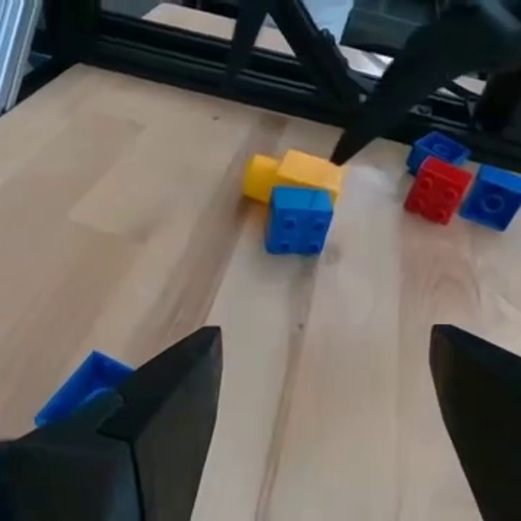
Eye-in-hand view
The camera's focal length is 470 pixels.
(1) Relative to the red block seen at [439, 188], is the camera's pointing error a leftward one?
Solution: yes
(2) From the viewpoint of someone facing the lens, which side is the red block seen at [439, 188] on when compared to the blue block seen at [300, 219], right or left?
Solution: left
